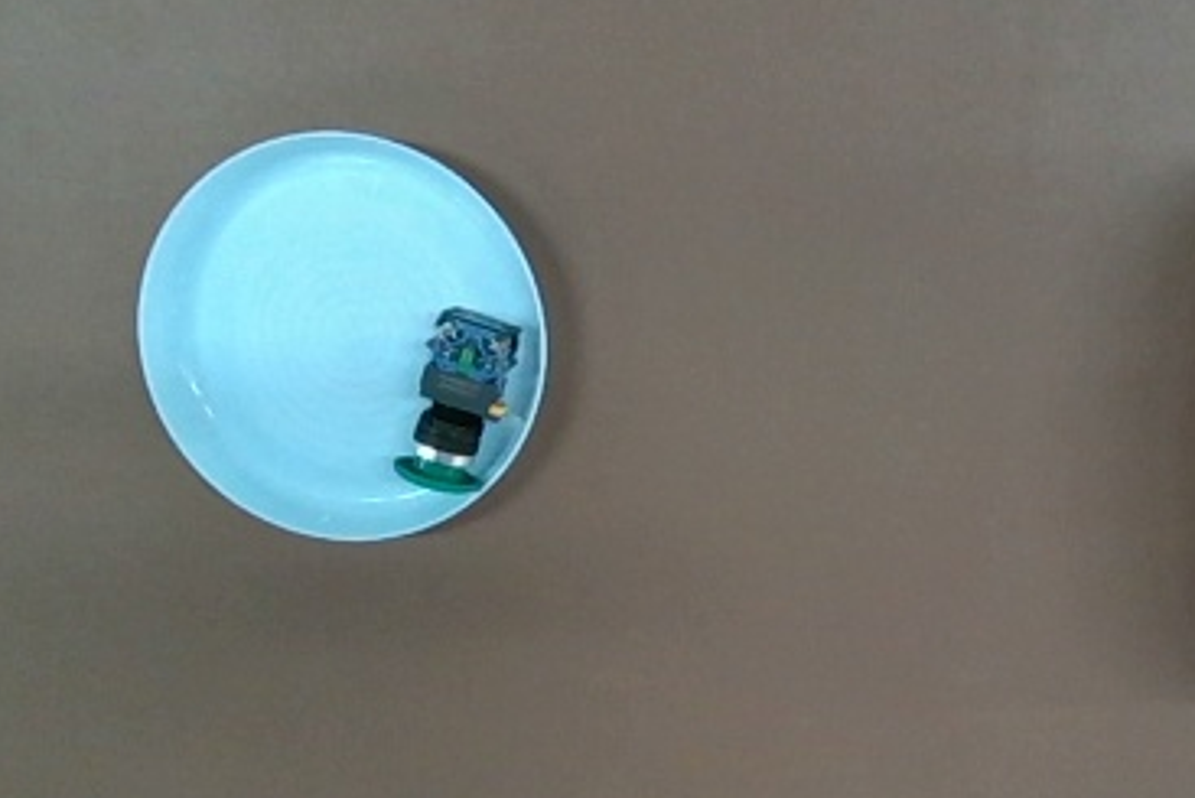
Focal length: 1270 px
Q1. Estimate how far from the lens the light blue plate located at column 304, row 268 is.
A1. 575 millimetres.

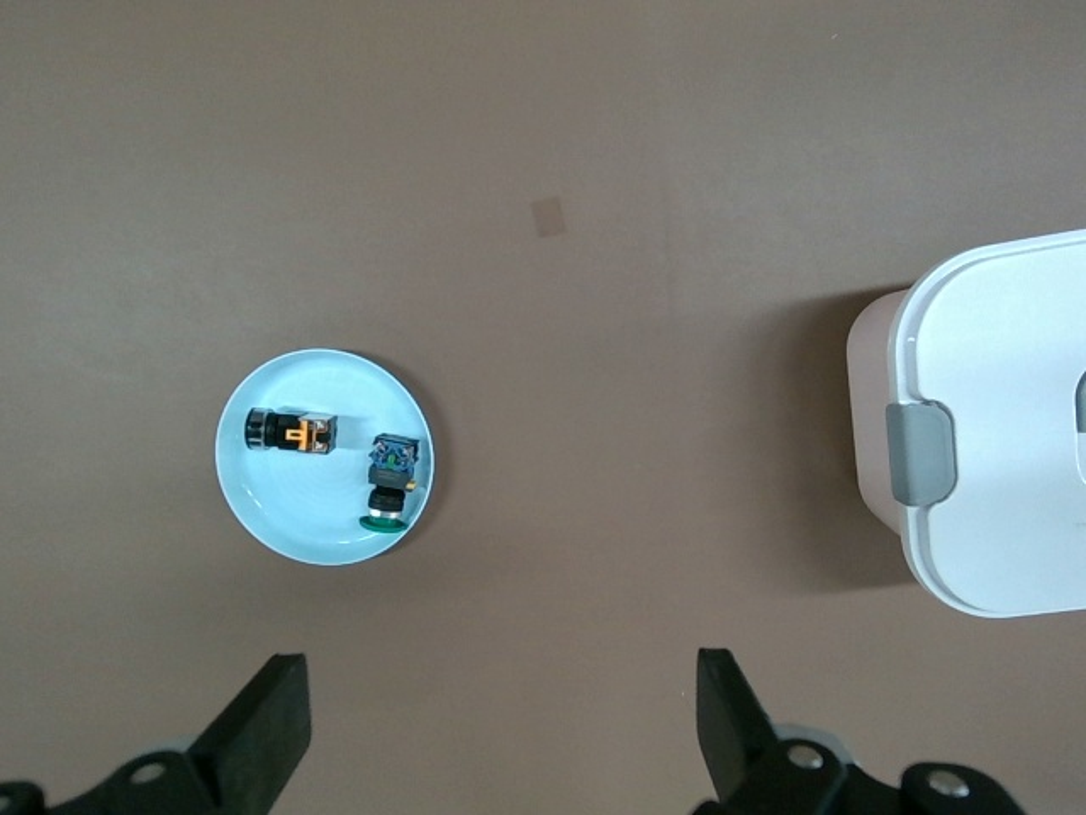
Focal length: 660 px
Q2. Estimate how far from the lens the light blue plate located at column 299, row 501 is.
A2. 573 millimetres.

